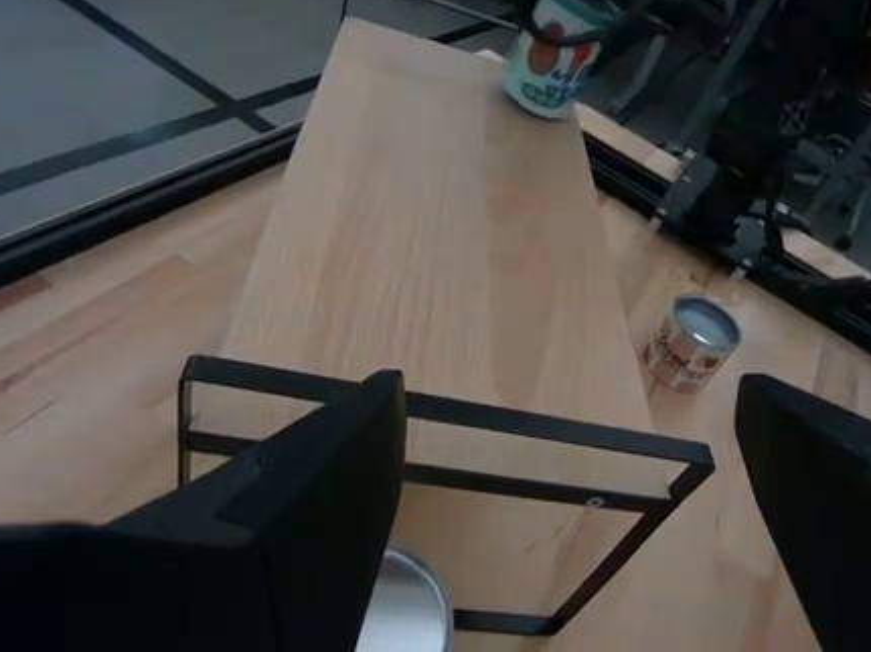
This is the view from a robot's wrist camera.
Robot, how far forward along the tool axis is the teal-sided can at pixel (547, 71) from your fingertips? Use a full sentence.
Along the gripper's pointing direction, the teal-sided can at pixel (547, 71) lies ahead of the fingertips by 416 mm.
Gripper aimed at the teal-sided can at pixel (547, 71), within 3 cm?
no
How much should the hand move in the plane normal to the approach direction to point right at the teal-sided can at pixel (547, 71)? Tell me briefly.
You'd move 7 mm right and 45 mm up.
